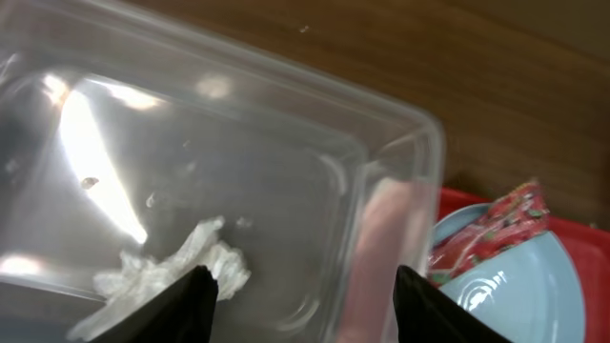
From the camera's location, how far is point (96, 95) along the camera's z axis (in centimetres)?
23.9

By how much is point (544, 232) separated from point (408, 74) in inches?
7.52

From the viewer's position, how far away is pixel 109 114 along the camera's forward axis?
239 mm

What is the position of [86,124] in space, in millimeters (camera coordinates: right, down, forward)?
(-169, -37, 236)

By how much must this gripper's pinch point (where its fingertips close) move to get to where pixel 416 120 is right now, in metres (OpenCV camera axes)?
(0.066, -0.064, 0.086)

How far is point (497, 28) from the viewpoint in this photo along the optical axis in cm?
32.8

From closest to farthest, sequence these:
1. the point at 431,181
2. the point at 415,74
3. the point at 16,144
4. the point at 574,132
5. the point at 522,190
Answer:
1. the point at 431,181
2. the point at 16,144
3. the point at 522,190
4. the point at 415,74
5. the point at 574,132

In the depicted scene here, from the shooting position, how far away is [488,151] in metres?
0.308

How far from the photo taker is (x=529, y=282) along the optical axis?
29.2 cm

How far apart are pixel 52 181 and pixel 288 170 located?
0.177 m

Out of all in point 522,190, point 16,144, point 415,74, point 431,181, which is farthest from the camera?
point 415,74

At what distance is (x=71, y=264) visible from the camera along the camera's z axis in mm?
223

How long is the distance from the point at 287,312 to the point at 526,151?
0.286 meters

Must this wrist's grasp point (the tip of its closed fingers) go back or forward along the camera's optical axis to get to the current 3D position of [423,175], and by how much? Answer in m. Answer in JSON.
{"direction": "forward", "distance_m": 0.085}

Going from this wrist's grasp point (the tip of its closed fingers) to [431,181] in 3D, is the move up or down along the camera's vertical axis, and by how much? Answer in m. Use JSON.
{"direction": "up", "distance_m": 0.029}

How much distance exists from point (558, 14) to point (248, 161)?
15.14 inches

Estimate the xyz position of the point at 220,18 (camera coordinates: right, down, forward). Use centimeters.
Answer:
(-7.5, -13.6, 27.2)

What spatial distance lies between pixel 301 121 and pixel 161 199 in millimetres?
128

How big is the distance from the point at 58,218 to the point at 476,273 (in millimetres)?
350

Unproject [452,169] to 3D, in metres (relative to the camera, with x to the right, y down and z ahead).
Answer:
(0.142, -0.003, 0.298)

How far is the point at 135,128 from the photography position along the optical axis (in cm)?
24.2

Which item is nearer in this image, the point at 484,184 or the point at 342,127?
the point at 342,127

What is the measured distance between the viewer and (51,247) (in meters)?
0.222

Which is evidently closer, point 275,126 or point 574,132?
point 275,126

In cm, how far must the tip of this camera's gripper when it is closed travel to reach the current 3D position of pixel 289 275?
16.7

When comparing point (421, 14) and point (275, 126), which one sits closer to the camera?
point (275, 126)

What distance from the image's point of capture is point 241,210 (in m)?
0.252
